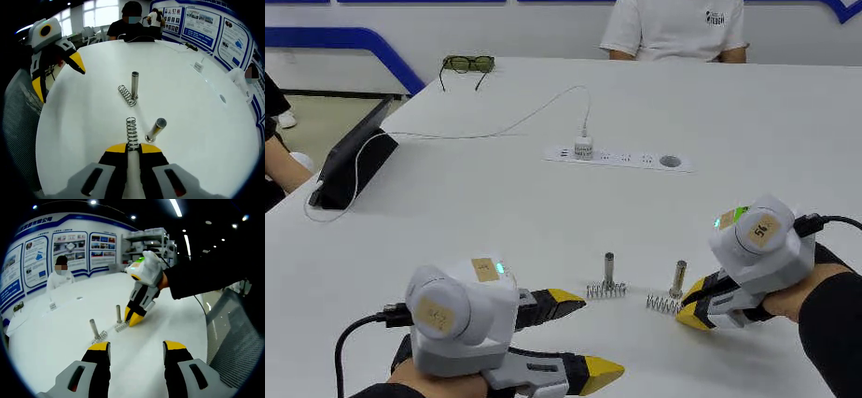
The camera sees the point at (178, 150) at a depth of 11.3 centimetres.
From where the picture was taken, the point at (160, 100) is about 17.6 centimetres away.
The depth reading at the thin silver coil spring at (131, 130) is 13.5 centimetres.
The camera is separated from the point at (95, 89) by 19.0 centimetres.
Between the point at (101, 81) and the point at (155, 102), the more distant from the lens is the point at (101, 81).
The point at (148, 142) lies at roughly 12.3 centimetres from the camera.
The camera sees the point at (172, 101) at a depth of 17.6 centimetres.
